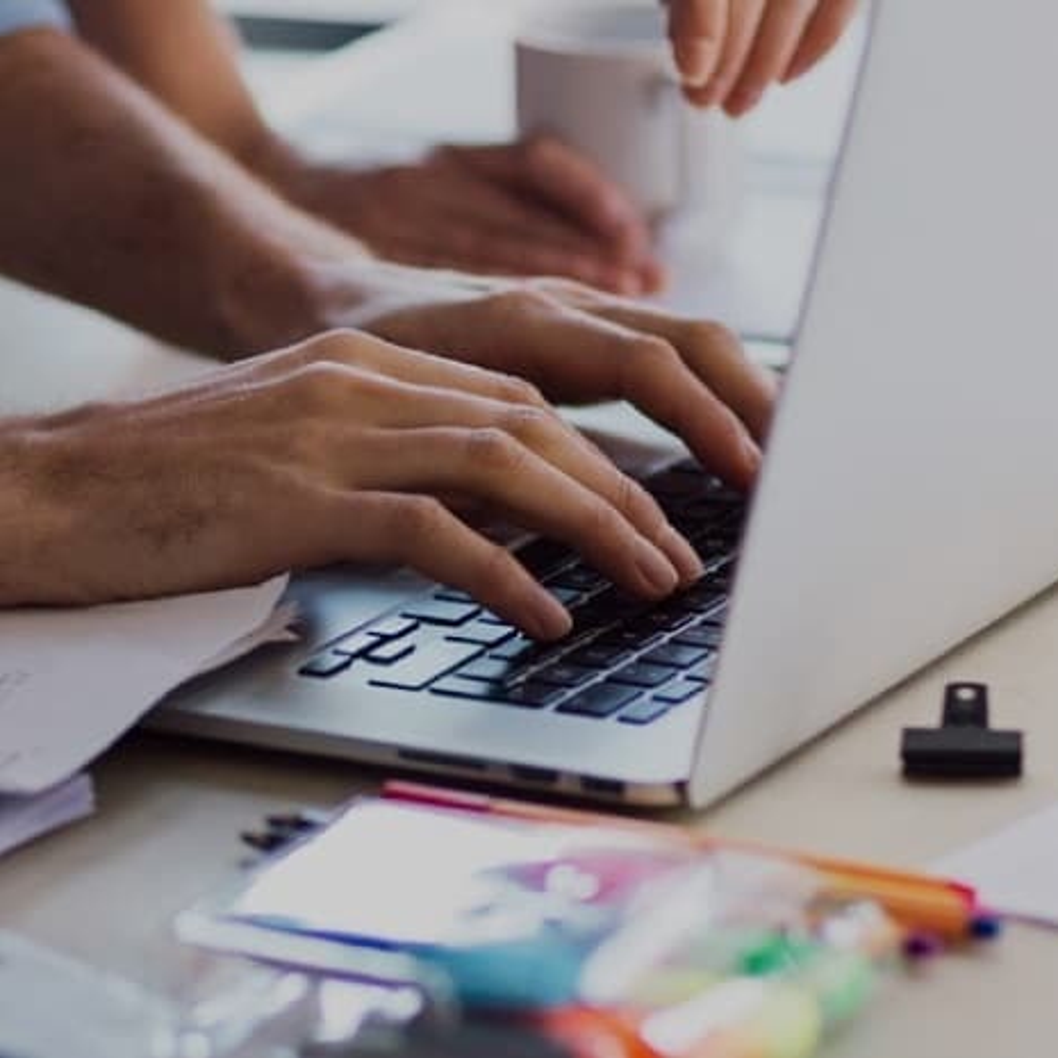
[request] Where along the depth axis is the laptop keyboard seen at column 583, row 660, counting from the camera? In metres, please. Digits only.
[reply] 1.69
